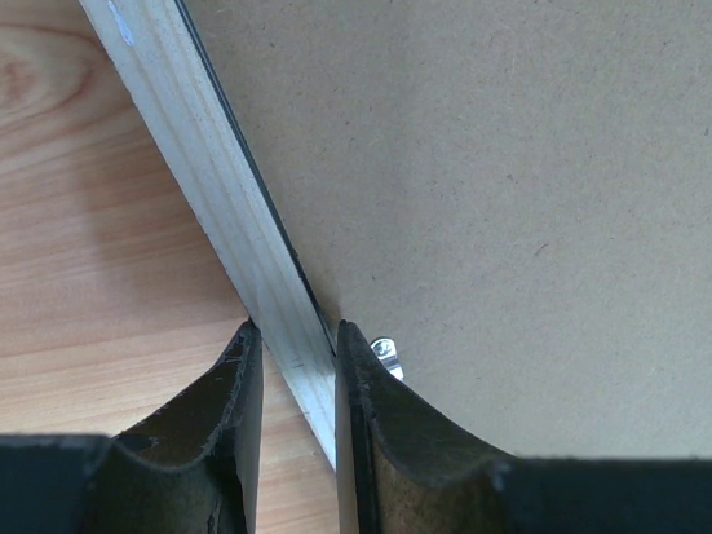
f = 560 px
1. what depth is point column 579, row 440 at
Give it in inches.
8.6 inches, roughly.
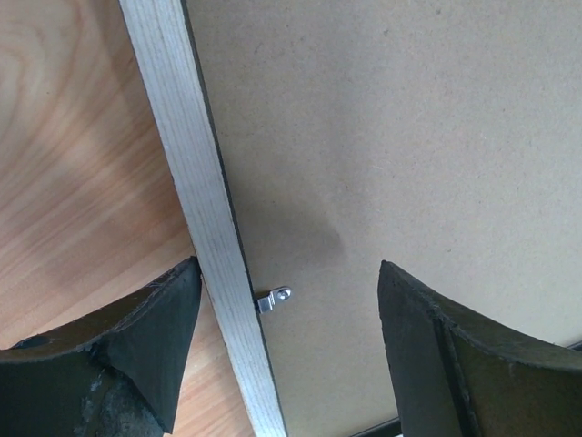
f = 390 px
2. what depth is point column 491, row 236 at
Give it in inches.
7.7 inches, roughly.
